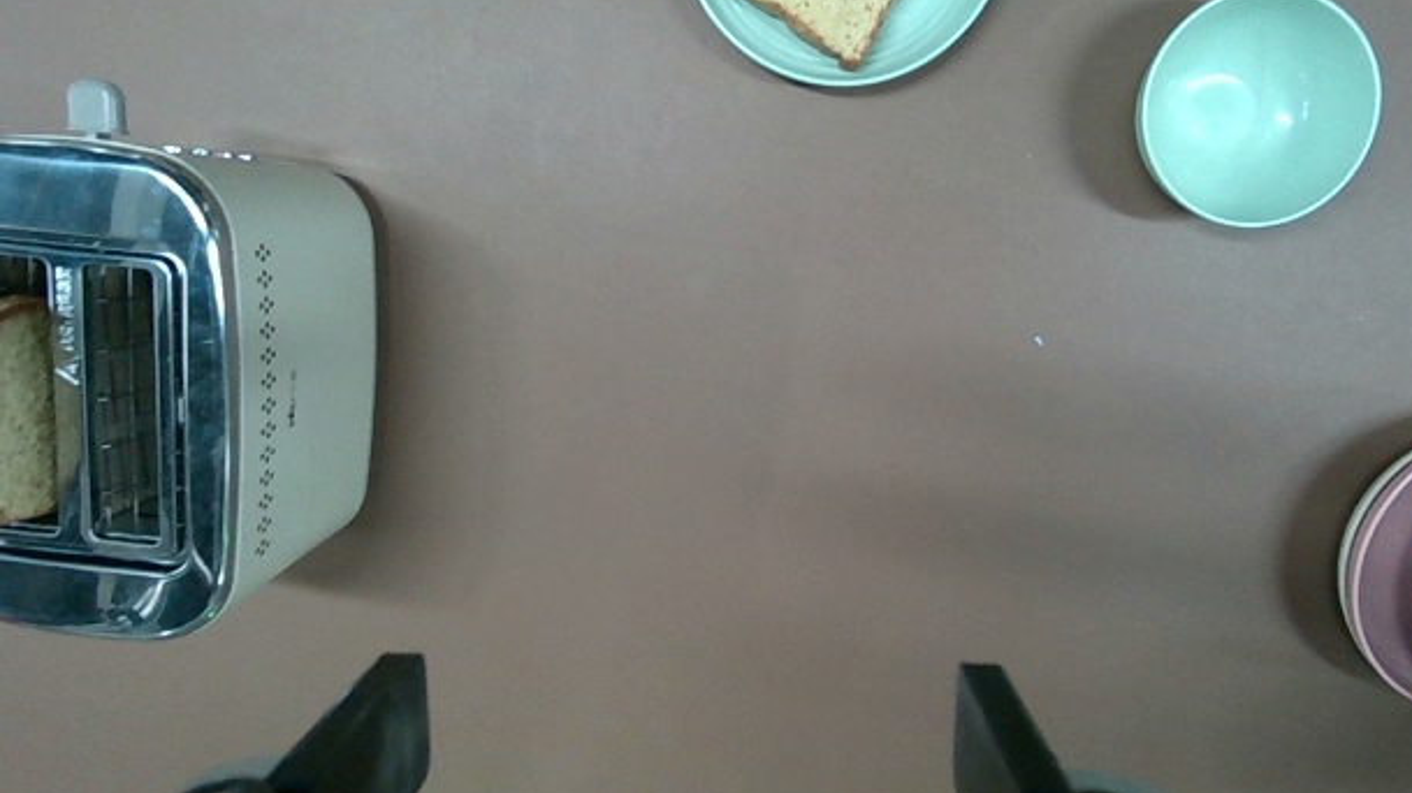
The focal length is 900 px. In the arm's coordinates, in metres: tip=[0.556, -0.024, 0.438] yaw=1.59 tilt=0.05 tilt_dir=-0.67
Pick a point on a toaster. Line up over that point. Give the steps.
Toaster: at (195, 388)
Going straight down, the gripper lands at: (756, 379)
Offset right in the image ~ -0.268 m
Offset up in the image ~ 0.023 m
Image right, in the arm's axes = (cos(yaw), sin(yaw)) = (cos(1.59), sin(1.59)) = (-0.019, 1.000)
Image up, in the arm's axes = (-sin(yaw), cos(yaw)) = (-1.000, -0.019)
Move = offset right * image right + offset up * image up = -0.268 * (-0.019, 1.000) + 0.023 * (-1.000, -0.019) = (-0.018, -0.268) m
New position = tip + move = (0.556, -0.024) + (-0.018, -0.268) = (0.538, -0.292) m
Length of the move = sqrt((-0.018)**2 + (-0.268)**2) = 0.269 m
Lined up to begin with (within 0.02 m)? 0.269 >= 0.02, so no
